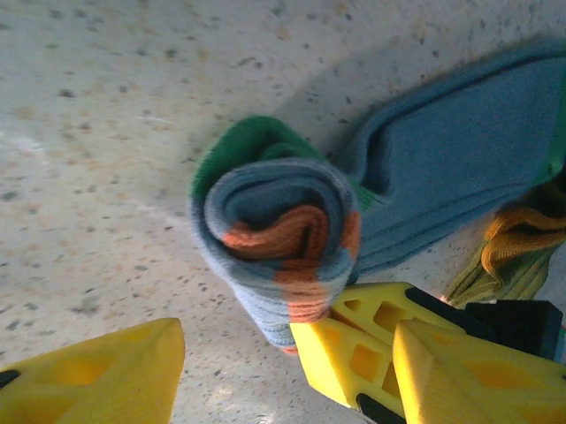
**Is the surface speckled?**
Yes, it is pale with many small dark and brown specks.

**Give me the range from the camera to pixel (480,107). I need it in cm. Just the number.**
14.3

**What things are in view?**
There are rolled and flat knitted items that look like socks, yellow gripper fingers, and a speckled surface.

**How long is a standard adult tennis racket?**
A standard adult tennis racket is about 27 inches, or 69 centimetres, long.

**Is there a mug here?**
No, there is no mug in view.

